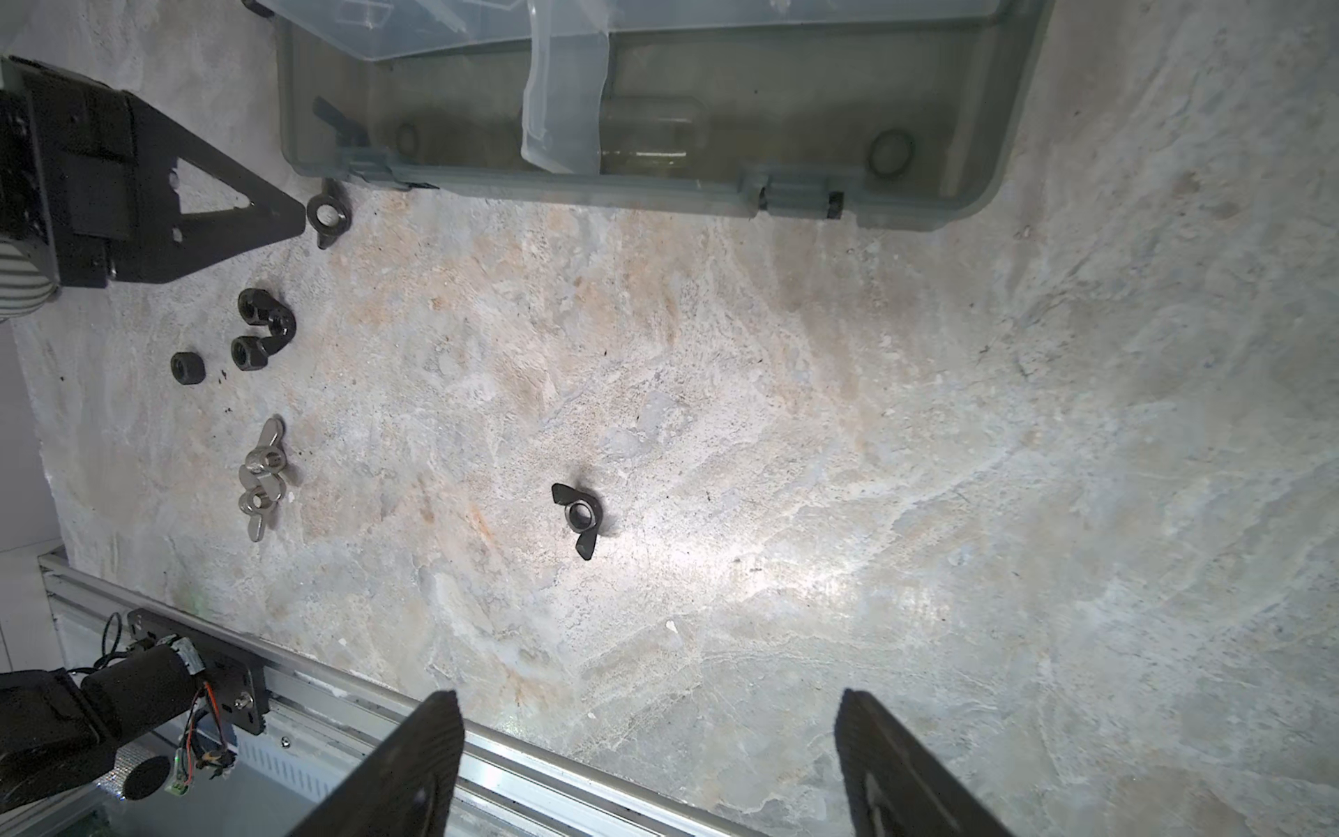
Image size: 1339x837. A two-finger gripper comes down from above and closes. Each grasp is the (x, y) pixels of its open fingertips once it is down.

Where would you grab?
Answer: [[246, 284], [296, 356]]

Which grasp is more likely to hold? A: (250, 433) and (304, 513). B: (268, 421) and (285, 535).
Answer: A

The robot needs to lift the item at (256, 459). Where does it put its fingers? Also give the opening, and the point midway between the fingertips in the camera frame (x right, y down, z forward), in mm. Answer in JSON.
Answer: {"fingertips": [[245, 437], [308, 522]], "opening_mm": 82, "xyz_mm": [-276, 19, 349]}

